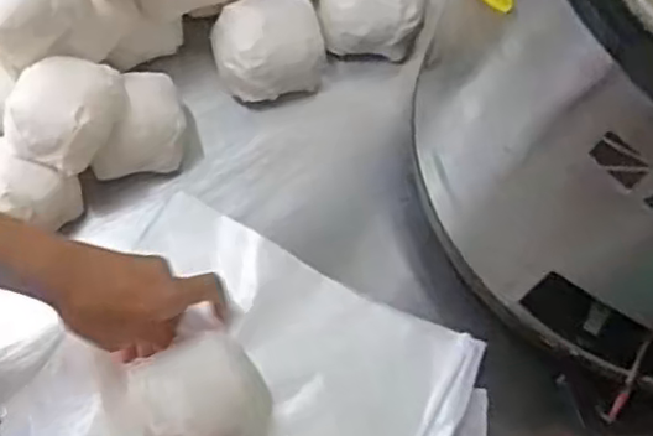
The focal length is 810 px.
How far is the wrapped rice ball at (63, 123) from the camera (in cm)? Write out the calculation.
Endpoints: (84, 59), (39, 163)
Real span ~ 8.5 cm
Span in the image = sqrt((84 - 39)**2 + (163 - 59)**2) = 113 px
Distance from the camera = focal length * real span / span in the image = 810 * 8.5 / 113 = 60.9 cm
